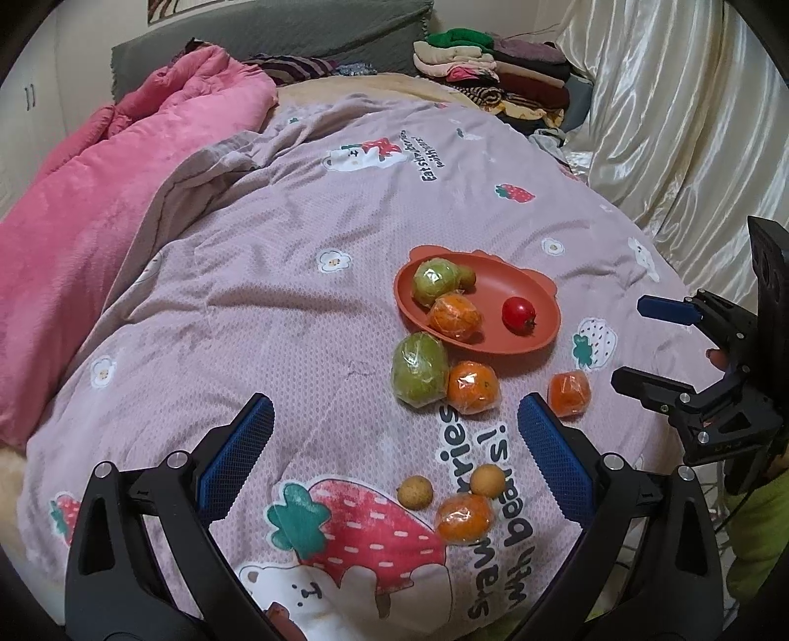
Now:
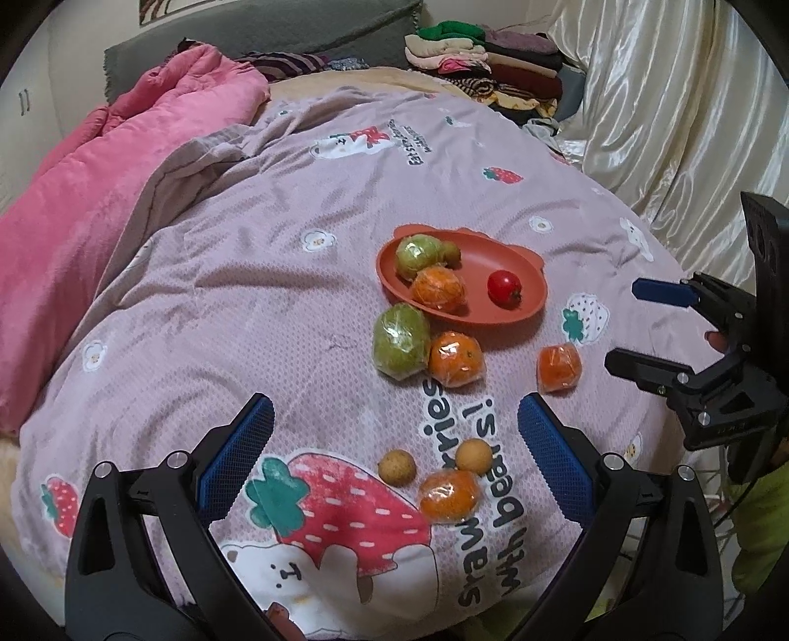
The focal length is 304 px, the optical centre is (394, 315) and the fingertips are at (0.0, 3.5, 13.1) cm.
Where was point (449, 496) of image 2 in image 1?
[466, 520]
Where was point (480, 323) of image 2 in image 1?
[497, 353]
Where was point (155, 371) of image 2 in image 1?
[168, 392]
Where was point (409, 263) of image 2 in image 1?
[426, 289]
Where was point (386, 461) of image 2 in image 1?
[405, 488]
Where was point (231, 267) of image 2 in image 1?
[245, 287]
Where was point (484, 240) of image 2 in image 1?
[499, 264]
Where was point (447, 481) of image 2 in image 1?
[463, 506]
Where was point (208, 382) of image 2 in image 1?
[226, 408]
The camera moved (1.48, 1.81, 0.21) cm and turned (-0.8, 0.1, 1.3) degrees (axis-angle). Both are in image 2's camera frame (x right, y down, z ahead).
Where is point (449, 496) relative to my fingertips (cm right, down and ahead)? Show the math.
Match in image 1: (466, 520)
Lens distortion: too large to triangulate
Estimated depth ≈ 15.4 cm
Right of the camera ≈ 3.2 cm
Down from the camera ≈ 10.6 cm
From the fingertips = (right, down, depth) - fingertips = (3.2, 10.6, 15.4) - (0.0, 3.5, 13.1) = (3.2, 7.1, 2.3) cm
Would closing now pinch that exact spot? no
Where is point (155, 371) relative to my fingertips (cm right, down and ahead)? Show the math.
Match in image 1: (168, 392)
Lens distortion: too large to triangulate
Estimated depth ≈ 18.6 cm
Right of the camera ≈ -19.3 cm
Down from the camera ≈ 4.5 cm
From the fingertips = (right, down, depth) - fingertips = (-19.3, 4.5, 18.6) - (0.0, 3.5, 13.1) = (-19.3, 1.0, 5.5) cm
Would closing now pinch that exact spot? no
